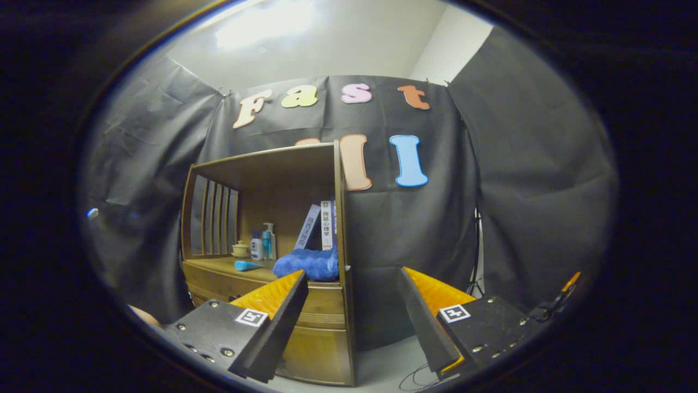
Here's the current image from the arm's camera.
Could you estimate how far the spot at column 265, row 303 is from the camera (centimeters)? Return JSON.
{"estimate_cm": 8.2}
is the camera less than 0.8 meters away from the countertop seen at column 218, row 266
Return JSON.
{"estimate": true}
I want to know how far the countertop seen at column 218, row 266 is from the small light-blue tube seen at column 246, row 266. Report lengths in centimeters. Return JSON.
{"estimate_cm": 14.9}
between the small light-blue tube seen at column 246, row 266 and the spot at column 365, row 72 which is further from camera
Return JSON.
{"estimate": "spot at column 365, row 72"}
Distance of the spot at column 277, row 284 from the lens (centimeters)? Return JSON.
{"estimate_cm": 11.1}
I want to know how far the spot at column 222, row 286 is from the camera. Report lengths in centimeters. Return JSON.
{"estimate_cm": 35.2}
